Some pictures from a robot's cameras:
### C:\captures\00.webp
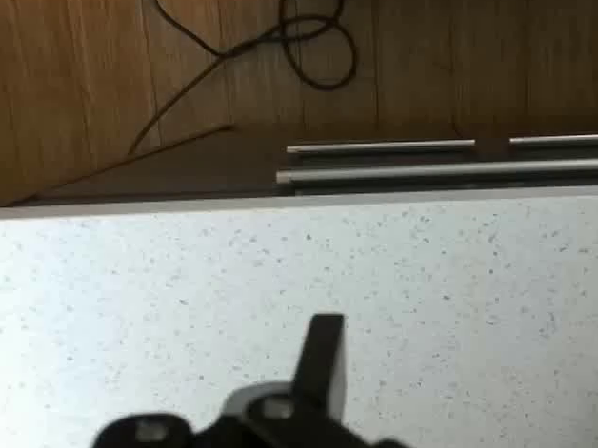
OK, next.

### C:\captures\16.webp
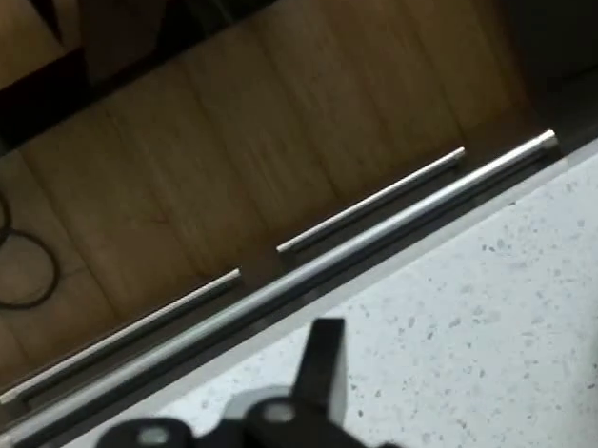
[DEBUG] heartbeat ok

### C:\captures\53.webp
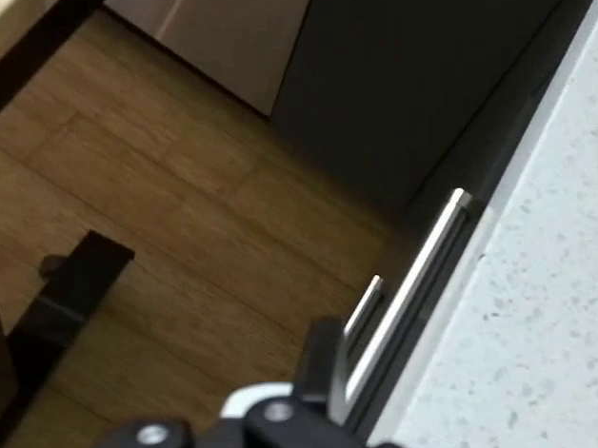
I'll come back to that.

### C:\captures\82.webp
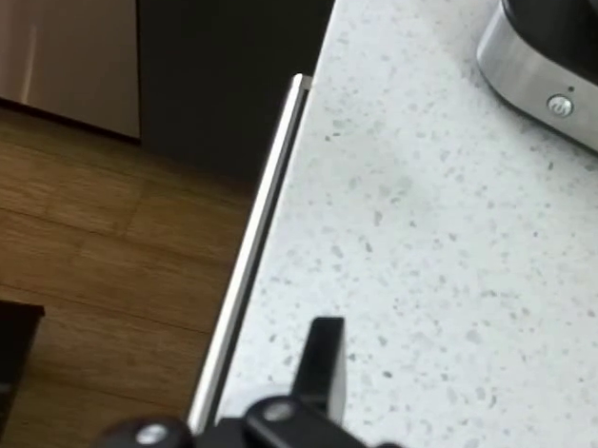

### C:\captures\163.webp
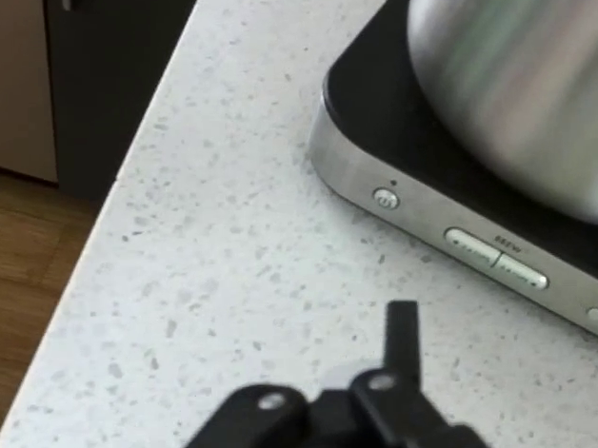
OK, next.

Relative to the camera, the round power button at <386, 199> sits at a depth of 24.8 centimetres.
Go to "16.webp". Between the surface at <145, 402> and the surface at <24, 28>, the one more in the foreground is the surface at <145, 402>.
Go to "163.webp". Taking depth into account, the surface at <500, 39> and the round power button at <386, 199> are 6.6 centimetres apart.
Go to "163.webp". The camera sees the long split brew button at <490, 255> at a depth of 24.2 centimetres.
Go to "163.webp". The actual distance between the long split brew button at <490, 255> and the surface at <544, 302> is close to 2.8 centimetres.
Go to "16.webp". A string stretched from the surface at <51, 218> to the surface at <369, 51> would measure 57.8 centimetres.
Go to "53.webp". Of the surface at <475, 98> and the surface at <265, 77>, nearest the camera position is the surface at <475, 98>.
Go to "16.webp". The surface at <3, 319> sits 110.0 centimetres from the camera.
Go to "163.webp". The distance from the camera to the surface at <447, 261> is 26.4 centimetres.
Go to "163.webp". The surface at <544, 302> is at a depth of 24.7 centimetres.
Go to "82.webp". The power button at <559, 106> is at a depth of 25.4 centimetres.
